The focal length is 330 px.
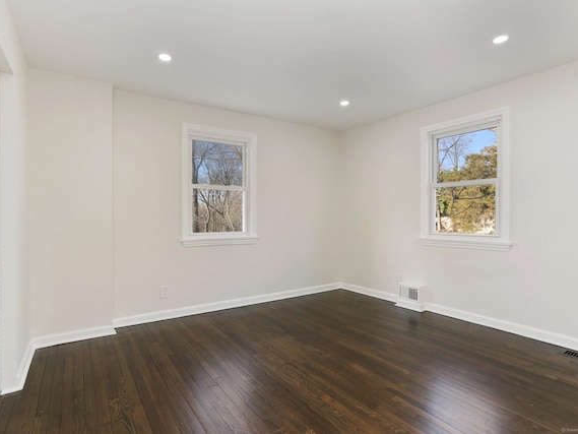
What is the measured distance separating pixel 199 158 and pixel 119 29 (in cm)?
189

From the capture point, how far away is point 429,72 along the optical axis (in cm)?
321

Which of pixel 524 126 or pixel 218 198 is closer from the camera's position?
pixel 524 126

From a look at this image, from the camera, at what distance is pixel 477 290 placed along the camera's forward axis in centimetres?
371

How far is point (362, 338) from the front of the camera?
3278 mm

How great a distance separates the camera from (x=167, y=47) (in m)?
2.71

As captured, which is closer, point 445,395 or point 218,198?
point 445,395

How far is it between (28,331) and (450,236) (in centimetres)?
455

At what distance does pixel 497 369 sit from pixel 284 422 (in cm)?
181

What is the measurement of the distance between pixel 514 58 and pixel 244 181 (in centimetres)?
325

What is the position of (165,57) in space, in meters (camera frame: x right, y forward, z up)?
(-1.09, 2.88, 1.41)

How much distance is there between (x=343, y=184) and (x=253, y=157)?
1707 mm

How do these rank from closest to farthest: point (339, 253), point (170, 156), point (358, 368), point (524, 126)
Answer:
point (358, 368) → point (524, 126) → point (170, 156) → point (339, 253)

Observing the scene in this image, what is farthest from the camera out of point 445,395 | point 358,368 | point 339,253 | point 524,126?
point 339,253

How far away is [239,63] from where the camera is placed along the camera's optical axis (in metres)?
3.00

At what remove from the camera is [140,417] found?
201cm

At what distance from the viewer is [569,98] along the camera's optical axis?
304 centimetres

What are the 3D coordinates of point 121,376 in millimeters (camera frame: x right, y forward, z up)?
(-1295, 2524, -1232)

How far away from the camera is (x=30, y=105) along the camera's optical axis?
9.98 ft

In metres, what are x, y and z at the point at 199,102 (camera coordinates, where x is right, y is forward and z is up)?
(-1.10, 4.03, 1.42)

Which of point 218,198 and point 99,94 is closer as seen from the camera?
point 99,94

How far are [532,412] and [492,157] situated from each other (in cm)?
263

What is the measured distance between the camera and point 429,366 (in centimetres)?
267
